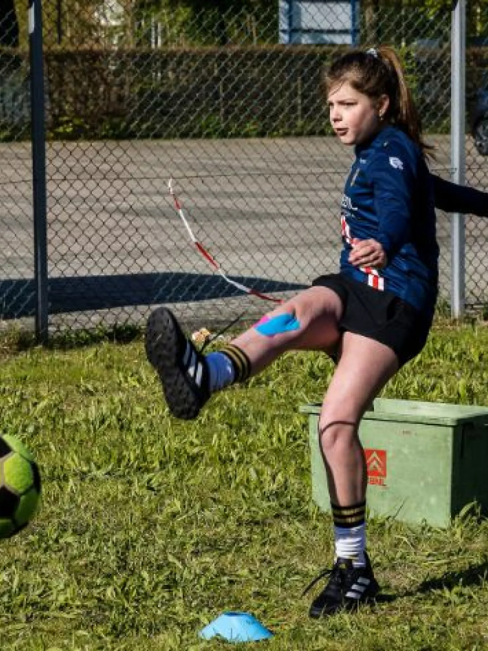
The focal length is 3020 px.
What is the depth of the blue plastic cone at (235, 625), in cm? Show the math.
Opposite edges: (199, 634), (272, 634)
Real span ≈ 23.1 cm
Span in the image = 272 - 199 = 73 px
Depth = focal length × real span / span in the image = 3020 × 23.1 / 73 = 955.6 cm
